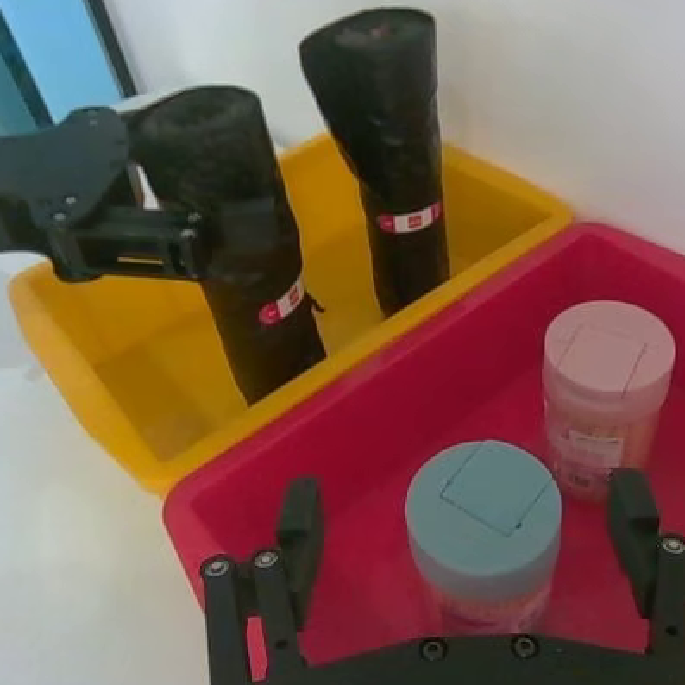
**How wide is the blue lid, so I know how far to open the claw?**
4.6cm

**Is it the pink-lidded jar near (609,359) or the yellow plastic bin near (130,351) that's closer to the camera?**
the pink-lidded jar

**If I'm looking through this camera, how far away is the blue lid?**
20.8cm

